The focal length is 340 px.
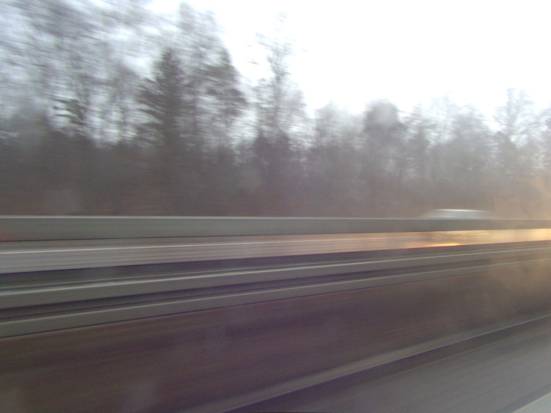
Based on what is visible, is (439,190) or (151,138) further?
(439,190)

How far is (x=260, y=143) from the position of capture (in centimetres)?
3978

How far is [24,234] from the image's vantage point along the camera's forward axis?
8.87ft

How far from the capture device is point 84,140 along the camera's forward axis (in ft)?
115

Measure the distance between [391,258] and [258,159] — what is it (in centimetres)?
3699

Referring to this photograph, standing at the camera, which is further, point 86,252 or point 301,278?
point 301,278

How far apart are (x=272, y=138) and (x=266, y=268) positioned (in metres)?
40.5

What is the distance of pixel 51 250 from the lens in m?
2.87

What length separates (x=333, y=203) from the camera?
40.5 meters

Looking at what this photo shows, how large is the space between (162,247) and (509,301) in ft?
14.3

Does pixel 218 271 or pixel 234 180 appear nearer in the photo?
pixel 218 271

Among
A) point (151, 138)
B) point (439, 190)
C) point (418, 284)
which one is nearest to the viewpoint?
point (418, 284)

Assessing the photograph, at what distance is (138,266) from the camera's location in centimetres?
364

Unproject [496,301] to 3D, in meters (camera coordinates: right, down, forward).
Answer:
(2.88, 1.19, 4.27)

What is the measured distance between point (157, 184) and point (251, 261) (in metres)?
29.7

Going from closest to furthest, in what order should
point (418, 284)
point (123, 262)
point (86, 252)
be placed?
point (86, 252), point (123, 262), point (418, 284)

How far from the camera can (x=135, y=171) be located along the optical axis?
31.9m

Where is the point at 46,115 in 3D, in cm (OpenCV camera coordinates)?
(-2605, -998, 4018)

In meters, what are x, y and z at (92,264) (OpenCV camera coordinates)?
(-1.69, 0.52, 3.23)

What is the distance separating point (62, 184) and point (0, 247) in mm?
809

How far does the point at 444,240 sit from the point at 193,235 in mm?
4448

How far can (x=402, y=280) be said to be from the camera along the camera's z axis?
4252 mm

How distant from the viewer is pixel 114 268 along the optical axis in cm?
347
